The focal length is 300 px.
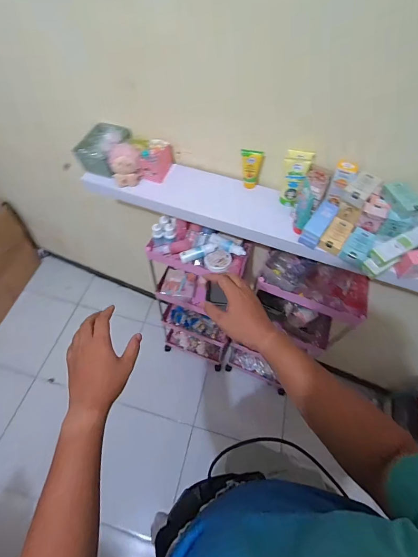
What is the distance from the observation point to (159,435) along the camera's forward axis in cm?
152.4

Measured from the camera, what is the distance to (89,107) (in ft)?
3.136

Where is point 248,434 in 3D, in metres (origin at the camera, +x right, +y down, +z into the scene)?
(0.182, 0.688, 1.487)

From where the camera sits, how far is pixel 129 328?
64.81 inches

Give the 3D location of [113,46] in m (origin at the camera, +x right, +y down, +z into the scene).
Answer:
(-0.299, -0.735, 0.870)

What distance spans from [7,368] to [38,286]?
0.424 metres

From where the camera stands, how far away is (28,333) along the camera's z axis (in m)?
1.651

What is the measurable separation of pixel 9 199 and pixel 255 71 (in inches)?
53.56

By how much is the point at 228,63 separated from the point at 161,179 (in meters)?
0.456

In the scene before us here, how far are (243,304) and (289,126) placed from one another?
671mm

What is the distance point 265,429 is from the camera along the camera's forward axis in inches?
58.10

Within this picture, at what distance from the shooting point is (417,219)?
64.1 centimetres

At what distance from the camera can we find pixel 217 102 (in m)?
0.963

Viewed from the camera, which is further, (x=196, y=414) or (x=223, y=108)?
(x=196, y=414)

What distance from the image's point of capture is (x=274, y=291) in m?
0.850

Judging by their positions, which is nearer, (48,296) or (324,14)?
(324,14)

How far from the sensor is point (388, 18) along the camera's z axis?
0.579m

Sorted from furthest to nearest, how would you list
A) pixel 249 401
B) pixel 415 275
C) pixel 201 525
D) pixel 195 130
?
pixel 249 401 → pixel 195 130 → pixel 415 275 → pixel 201 525

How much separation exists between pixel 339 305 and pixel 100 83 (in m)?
1.009

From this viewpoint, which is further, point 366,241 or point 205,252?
point 205,252

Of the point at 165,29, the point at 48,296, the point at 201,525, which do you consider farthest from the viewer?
the point at 48,296

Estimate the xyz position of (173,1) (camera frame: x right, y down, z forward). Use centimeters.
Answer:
(-10.3, -82.5, 80.1)

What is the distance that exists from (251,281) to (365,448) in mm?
660
